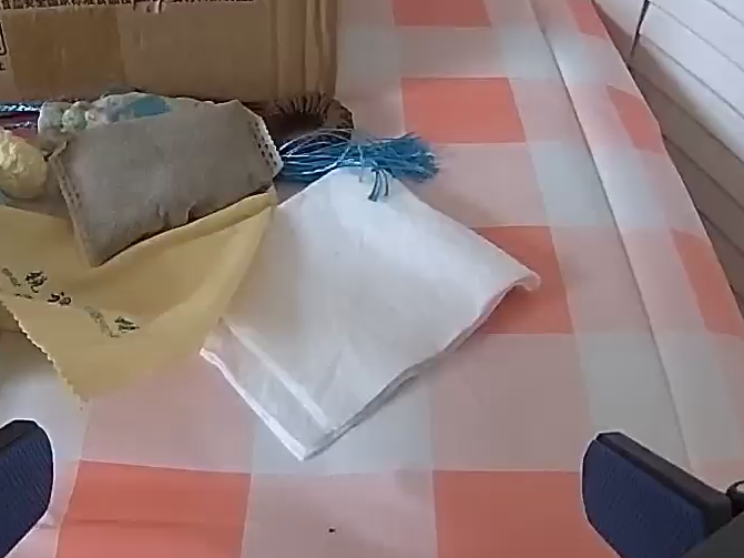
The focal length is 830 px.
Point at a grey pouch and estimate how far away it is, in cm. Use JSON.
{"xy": [161, 174], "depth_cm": 31.6}
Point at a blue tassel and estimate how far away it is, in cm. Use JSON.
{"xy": [383, 158], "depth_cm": 34.6}
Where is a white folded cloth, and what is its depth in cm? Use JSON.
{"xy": [372, 304], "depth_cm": 28.4}
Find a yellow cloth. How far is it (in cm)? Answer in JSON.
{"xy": [139, 304], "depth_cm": 28.9}
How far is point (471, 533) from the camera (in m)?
0.23
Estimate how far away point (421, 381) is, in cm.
26.9
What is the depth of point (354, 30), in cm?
43.7
